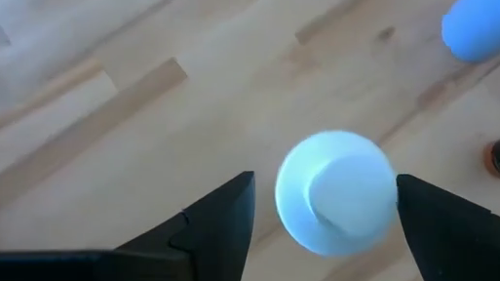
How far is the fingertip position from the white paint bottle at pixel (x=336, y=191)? It measures 12 mm.
